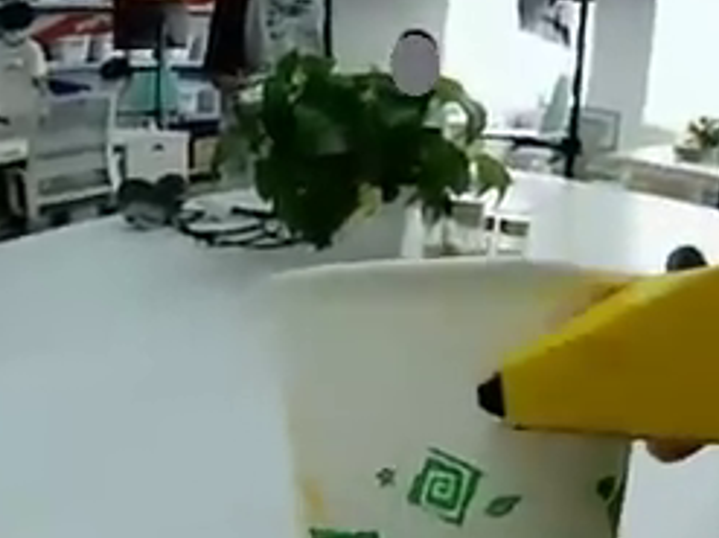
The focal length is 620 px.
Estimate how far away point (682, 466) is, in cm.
46.3
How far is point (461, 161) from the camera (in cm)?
75.6
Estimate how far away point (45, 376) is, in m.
0.495
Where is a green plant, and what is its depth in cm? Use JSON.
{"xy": [339, 141], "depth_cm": 70.1}
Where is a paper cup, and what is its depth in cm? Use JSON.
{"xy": [455, 530], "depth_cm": 9.0}
